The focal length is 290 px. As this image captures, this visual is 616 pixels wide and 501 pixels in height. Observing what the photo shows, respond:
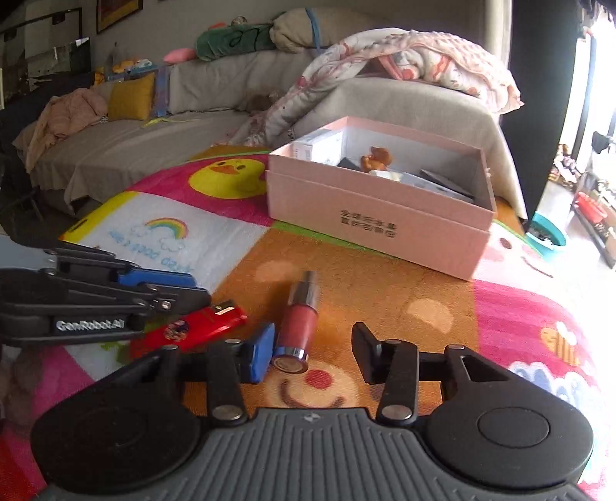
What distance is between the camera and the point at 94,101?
4.151 feet

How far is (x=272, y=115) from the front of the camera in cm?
48.5

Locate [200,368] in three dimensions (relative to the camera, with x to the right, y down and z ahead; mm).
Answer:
(-35, 34, 80)

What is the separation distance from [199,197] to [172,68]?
128.7 centimetres

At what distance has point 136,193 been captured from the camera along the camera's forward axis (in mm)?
313

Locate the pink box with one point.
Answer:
(379,215)

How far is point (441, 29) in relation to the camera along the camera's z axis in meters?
0.681

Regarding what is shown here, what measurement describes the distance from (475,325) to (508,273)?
87 millimetres

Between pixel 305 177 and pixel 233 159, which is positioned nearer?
pixel 305 177

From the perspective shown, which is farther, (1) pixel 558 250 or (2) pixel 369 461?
(1) pixel 558 250

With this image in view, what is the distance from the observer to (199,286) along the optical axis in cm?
20.7

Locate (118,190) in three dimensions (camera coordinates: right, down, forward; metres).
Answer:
(-0.619, -0.223, 0.746)

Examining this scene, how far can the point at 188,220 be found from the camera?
0.271 meters

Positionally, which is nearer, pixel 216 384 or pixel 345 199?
pixel 216 384

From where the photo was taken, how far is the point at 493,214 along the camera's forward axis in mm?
176

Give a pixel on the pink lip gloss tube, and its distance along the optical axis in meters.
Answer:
(298, 321), 0.152 meters

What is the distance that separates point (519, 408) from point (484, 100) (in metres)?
0.527

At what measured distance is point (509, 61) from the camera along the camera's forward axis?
47.1cm

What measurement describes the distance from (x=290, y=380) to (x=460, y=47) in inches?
19.84
